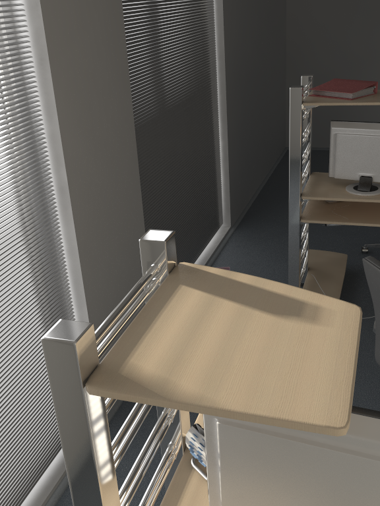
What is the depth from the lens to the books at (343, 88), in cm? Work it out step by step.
Edge pixels: (311, 88), (377, 92)
Real size parallel to the image plane ≈ 40.8 cm
Size in pixels = √((377 - 311)² + (92 - 88)²) = 66 px
Focal length ≈ 590 px
Distance from the camera = focal length × real size / size in pixels = 590 × 40.8 / 66 = 364.7 cm
